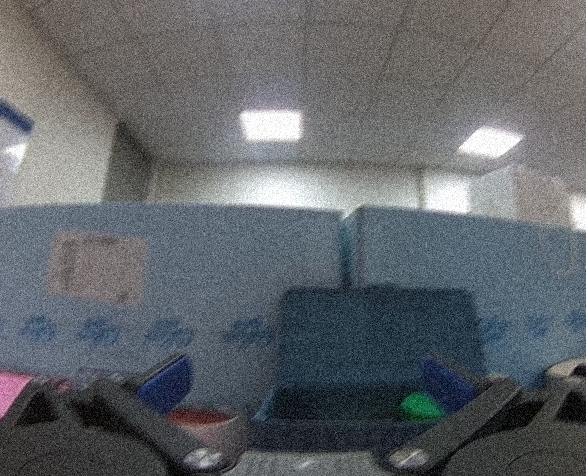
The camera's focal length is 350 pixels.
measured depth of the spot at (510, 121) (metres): 2.8
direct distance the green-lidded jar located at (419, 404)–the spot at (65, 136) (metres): 2.9
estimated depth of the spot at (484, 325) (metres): 0.4
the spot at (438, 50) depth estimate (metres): 2.1
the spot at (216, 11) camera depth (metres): 1.8
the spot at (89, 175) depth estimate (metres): 2.7
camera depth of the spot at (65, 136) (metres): 2.2
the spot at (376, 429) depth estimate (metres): 0.2
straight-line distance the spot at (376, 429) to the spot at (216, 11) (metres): 2.3
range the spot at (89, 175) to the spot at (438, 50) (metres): 2.9
